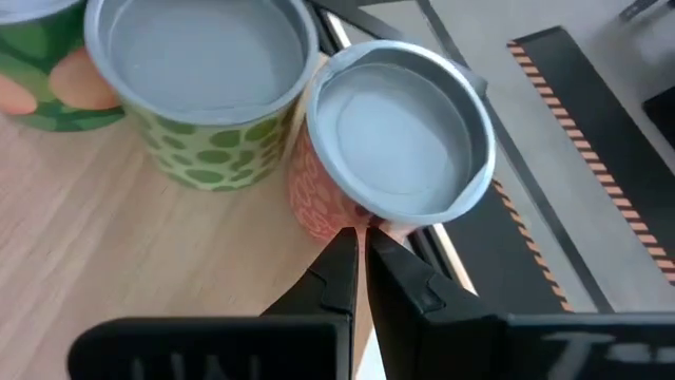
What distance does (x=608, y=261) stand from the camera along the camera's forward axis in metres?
1.441

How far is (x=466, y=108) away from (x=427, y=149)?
2.1 cm

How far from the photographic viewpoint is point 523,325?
0.034 meters

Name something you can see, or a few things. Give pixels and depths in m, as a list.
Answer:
- green-dotted can (200, 95): 0.101 m
- pink-sided can (401, 148): 0.112 m

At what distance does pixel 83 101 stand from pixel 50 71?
1.8 centimetres

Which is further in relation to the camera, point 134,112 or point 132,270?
point 132,270

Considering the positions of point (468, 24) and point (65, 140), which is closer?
point (65, 140)

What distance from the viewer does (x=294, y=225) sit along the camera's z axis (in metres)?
0.147

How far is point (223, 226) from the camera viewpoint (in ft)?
0.458

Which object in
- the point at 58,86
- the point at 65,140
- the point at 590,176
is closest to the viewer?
the point at 58,86

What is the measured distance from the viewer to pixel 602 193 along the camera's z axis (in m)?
1.556

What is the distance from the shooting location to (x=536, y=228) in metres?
1.392

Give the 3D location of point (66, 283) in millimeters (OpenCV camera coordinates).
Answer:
(-94, 33, 119)

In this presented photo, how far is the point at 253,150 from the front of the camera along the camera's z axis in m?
0.115

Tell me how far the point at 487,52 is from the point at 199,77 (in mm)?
1880

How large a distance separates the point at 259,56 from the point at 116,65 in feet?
0.135

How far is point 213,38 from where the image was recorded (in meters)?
0.111

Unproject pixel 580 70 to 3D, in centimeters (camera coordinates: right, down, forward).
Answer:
(131.3, -64.2, 180.7)
